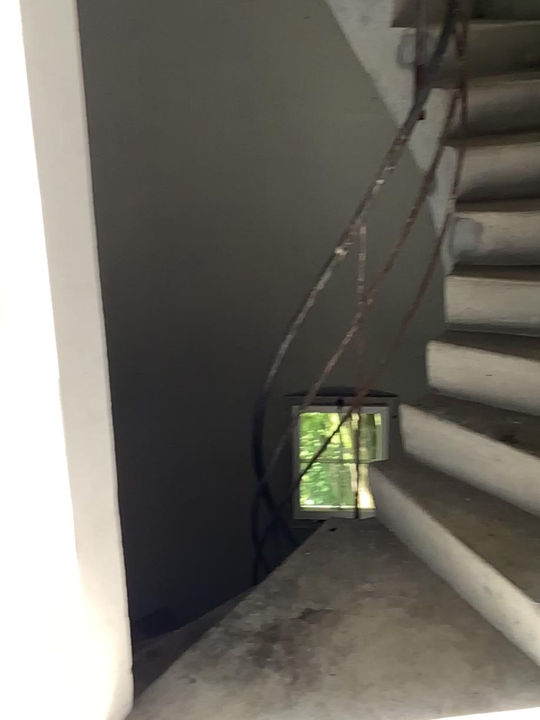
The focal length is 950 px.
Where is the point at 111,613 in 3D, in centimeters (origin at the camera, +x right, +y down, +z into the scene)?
(-35, 55, 211)

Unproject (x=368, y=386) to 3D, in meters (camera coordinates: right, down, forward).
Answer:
(0.49, 0.13, 4.70)

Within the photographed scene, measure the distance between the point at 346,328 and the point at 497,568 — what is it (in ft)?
7.62

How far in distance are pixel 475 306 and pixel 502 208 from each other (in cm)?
37

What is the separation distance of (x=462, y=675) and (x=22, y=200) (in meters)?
1.55

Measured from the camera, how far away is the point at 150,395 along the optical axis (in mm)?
4462

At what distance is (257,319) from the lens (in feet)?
15.2

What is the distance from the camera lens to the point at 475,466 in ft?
9.25

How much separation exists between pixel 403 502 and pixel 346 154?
204 centimetres

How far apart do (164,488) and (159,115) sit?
1.77 m

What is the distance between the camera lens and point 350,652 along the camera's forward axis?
2.46m

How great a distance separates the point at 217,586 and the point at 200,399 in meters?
1.02

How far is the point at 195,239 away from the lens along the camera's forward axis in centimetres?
436

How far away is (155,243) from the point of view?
4.28 metres

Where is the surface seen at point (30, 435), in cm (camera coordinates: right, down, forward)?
(-48, 15, 192)

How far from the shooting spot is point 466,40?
3.49m

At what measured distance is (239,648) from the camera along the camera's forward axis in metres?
2.47

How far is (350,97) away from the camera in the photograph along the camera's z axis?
4339 millimetres
